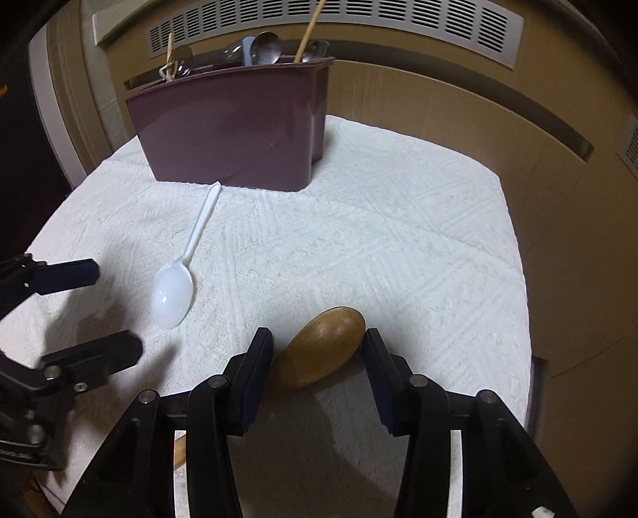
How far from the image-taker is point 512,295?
5.36 inches

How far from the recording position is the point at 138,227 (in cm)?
17.2

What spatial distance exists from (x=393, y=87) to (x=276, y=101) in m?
0.183

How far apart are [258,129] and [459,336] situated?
18.7 centimetres

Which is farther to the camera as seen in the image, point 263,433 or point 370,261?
point 370,261

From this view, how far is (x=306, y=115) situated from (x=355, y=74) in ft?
0.545

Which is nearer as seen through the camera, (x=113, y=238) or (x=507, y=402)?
(x=507, y=402)

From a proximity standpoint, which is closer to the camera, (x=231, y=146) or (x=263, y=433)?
(x=263, y=433)

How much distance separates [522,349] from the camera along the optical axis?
11.4 centimetres

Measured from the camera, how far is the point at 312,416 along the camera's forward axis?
10.1cm

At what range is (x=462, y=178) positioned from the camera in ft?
0.704

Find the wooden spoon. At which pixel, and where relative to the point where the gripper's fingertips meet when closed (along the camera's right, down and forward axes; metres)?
(322,346), offset (0.001, -0.003, -0.024)

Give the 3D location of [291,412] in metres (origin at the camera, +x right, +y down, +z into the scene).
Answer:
(-0.012, 0.068, 0.103)

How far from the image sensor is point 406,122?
0.251m

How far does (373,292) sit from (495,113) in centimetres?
26.4

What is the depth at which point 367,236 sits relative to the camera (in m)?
0.164

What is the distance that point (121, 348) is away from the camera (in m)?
0.074

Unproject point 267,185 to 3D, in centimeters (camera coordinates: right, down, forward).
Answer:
(-4.1, -6.9, 19.0)
